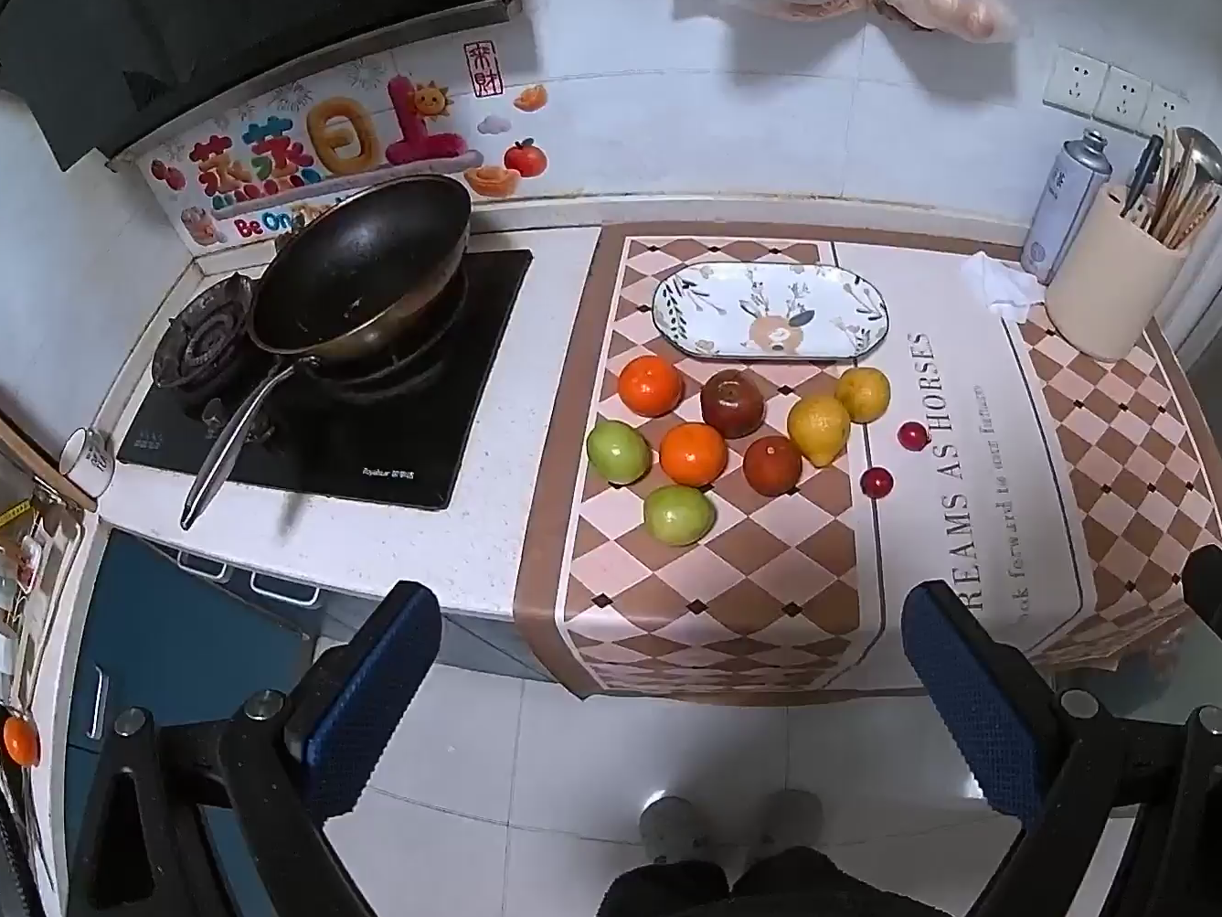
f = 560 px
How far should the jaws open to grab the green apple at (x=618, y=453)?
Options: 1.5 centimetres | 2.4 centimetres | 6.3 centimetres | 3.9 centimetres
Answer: 6.3 centimetres
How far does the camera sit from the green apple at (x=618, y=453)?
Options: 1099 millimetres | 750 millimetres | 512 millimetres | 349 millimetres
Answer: 512 millimetres
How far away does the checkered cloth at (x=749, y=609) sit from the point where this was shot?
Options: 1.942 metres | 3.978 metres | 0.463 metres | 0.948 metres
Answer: 0.463 metres
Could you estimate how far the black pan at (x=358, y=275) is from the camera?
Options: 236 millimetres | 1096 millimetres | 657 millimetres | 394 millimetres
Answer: 657 millimetres
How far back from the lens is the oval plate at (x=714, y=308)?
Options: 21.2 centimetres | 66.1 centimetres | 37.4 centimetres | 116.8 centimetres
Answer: 66.1 centimetres
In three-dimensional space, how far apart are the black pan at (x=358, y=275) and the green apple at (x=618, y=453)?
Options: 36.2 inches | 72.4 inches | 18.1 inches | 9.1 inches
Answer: 18.1 inches
